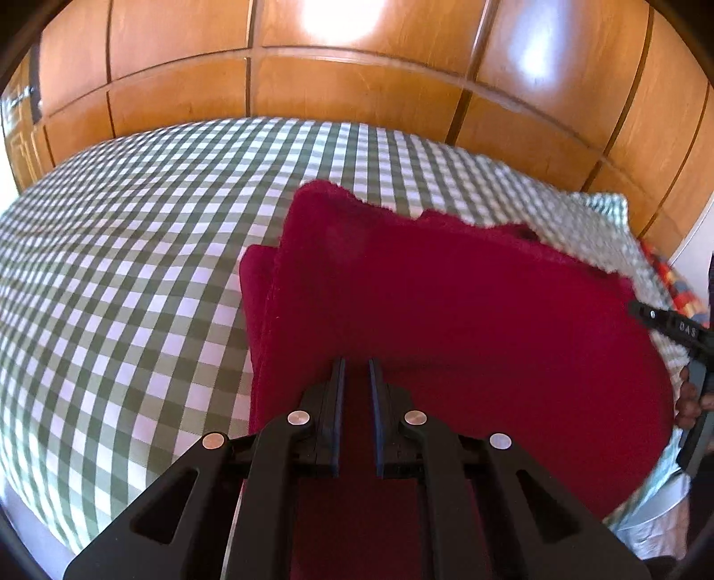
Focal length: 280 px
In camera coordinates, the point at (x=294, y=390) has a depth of 4in.
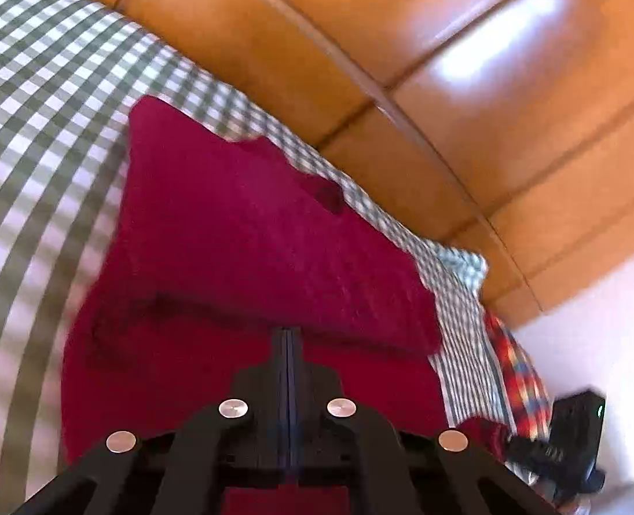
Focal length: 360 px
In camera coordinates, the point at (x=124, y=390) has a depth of 7in.
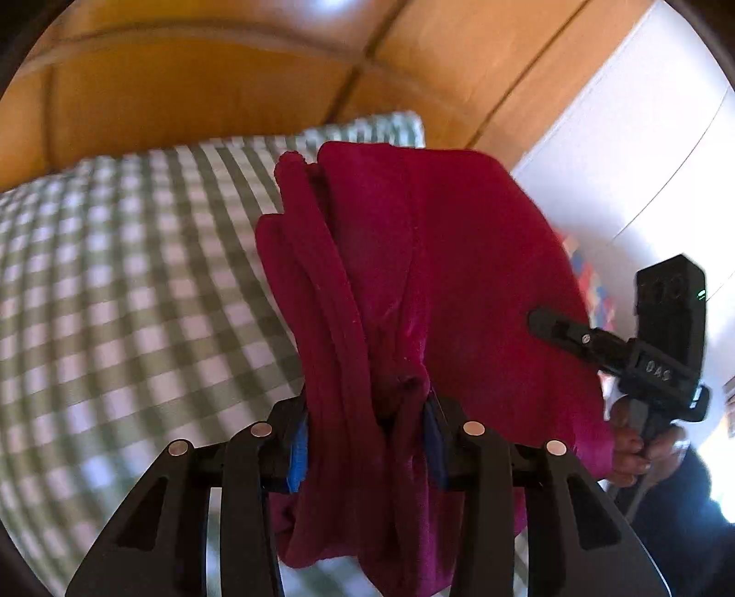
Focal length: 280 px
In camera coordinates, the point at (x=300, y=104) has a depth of 13in.
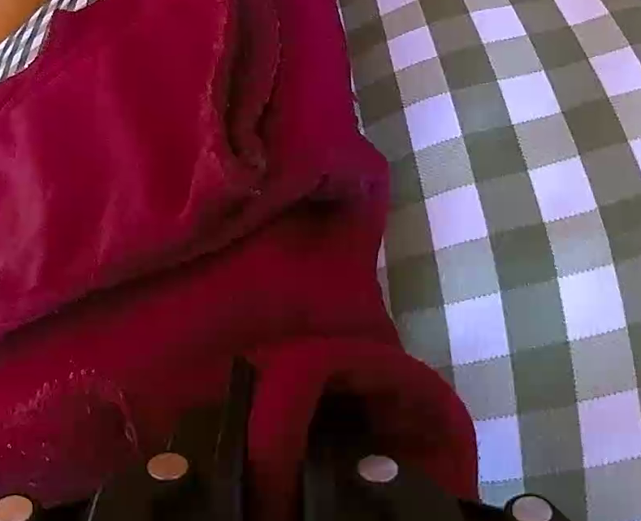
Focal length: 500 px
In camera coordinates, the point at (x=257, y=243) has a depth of 6in.
